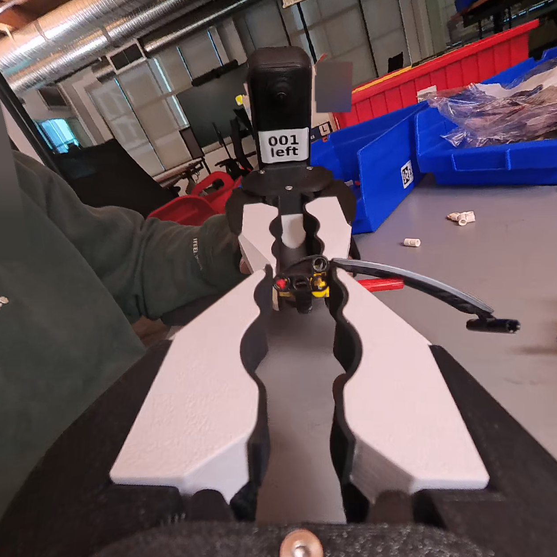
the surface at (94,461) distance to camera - 6.5 cm
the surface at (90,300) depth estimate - 36.1 cm
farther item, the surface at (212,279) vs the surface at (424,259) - the surface at (212,279)
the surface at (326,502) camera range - 17.0 cm
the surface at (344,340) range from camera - 10.0 cm
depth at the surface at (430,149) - 51.3 cm
